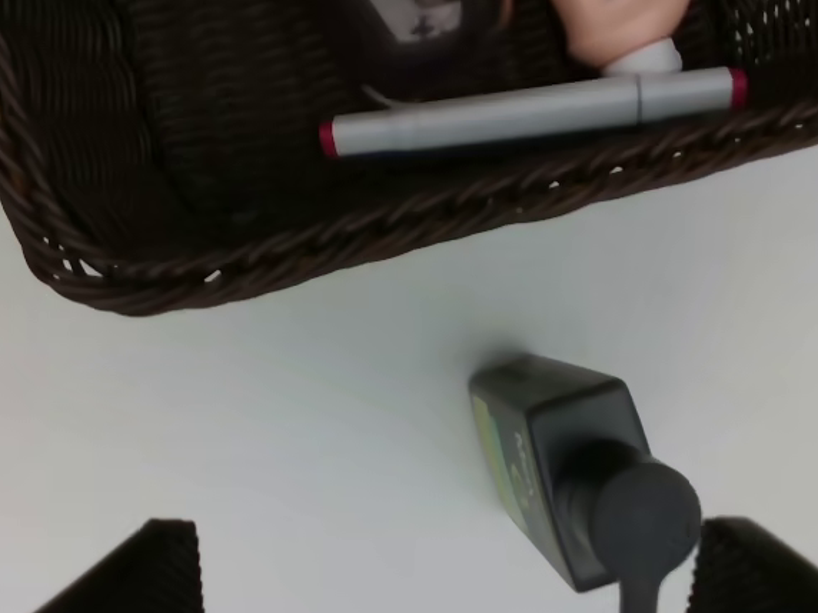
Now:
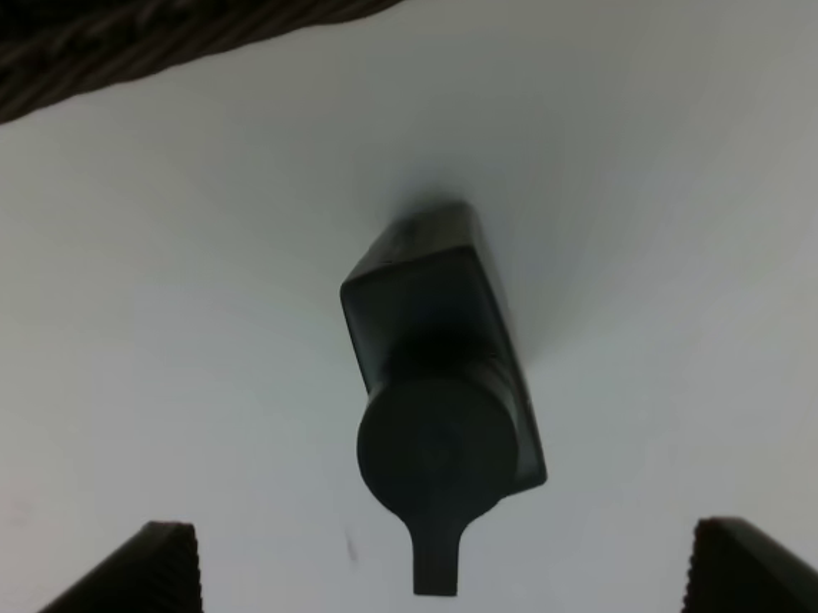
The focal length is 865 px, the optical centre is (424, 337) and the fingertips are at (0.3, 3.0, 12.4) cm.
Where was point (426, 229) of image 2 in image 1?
[536, 371]
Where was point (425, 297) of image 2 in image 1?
[590, 419]
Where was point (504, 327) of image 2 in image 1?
[645, 439]
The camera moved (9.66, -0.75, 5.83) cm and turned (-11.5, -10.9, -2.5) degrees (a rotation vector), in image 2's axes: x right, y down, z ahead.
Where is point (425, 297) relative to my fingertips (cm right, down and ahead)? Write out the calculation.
In image 1: (590, 419)
Lens distortion: small
Corrected for the turn = (590, 419) rotated by (11.5, 10.9, 2.5) degrees = (770, 255)
Shift in x = 770 - 425 = 345 px
Pixels from centre = 770 - 424 = 346 px
Depth = (focal length * move right - pixels from centre * move ahead) / shift = (865 * 9.66 - 346 * 5.83) / 345 = (8355.9 - 2017.18) / 345 = 6338.72 / 345 = 18.4 cm
Right of the camera = (x - centre x) * depth / focal length = (425 - 424) * 18.4 / 865 = 0.0 cm
Down from the camera = (y - centre y) * depth / focal length = (297 - 337) * 18.4 / 865 = -0.9 cm
Offset = (right, down, depth) - fingertips = (0.0, -0.9, 18.4) - (0.3, 3.0, 12.4) = (-0.3, -3.9, 6.0) cm
Between the fingers? no
